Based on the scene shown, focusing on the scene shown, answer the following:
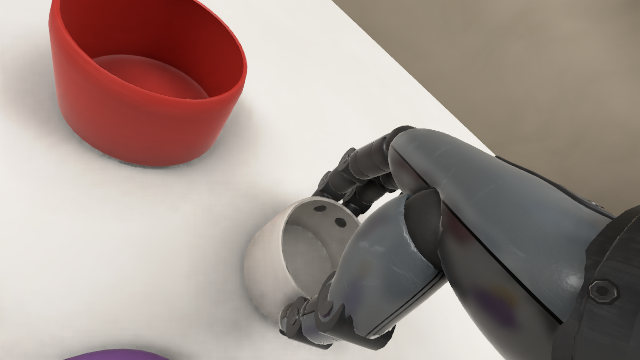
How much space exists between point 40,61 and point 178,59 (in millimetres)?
79

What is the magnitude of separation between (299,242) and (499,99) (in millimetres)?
1640

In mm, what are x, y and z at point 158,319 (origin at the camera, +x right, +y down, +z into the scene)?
(-84, 72, 151)

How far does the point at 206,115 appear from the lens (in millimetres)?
160

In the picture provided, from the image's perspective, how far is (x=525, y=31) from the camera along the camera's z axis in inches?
49.82

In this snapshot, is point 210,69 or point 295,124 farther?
point 295,124

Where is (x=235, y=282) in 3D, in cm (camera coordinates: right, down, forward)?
(-5.3, 6.4, 18.1)

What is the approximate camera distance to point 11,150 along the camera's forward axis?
0.490ft

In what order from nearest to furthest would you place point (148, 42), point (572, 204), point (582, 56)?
1. point (572, 204)
2. point (148, 42)
3. point (582, 56)

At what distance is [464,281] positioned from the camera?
0.065 m

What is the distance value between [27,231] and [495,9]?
1612 millimetres

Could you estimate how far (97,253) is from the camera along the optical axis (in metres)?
0.149

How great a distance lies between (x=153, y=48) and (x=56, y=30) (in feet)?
0.296

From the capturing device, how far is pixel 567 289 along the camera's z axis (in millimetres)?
50

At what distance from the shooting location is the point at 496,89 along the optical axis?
4.782 ft

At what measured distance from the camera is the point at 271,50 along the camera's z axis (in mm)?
318

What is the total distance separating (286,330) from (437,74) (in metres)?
1.617

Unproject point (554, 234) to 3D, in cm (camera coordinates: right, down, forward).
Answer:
(4.5, 1.0, 5.5)

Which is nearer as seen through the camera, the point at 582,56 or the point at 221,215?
the point at 221,215

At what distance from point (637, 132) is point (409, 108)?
168.4 cm

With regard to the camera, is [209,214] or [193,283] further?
[209,214]

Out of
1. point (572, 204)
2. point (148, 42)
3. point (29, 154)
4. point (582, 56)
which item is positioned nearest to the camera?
point (572, 204)

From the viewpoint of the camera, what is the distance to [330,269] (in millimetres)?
221
